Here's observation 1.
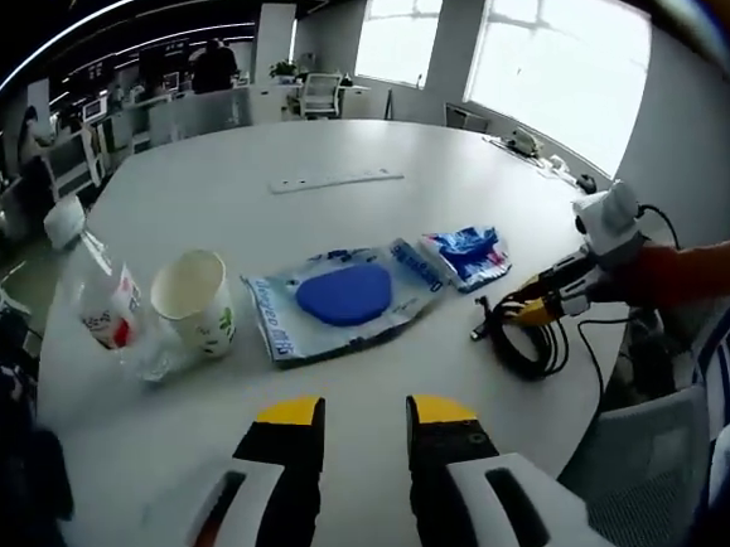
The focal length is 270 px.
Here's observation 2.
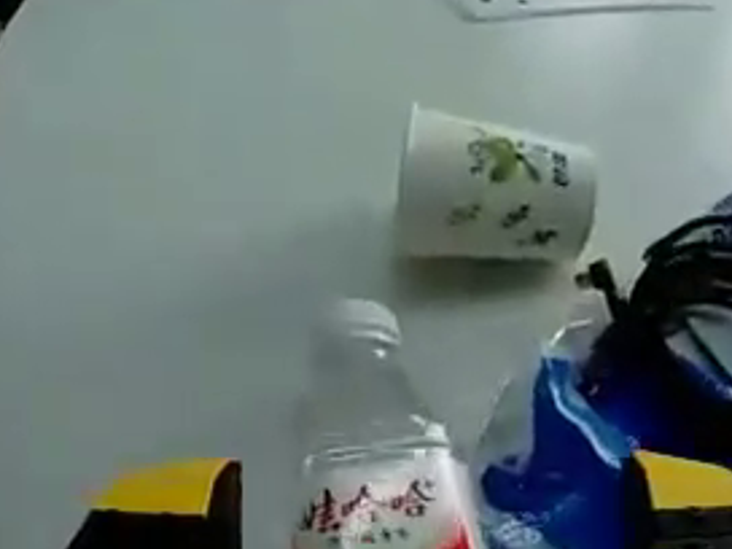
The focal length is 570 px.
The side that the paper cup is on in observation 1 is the left.
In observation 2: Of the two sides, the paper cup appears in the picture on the right.
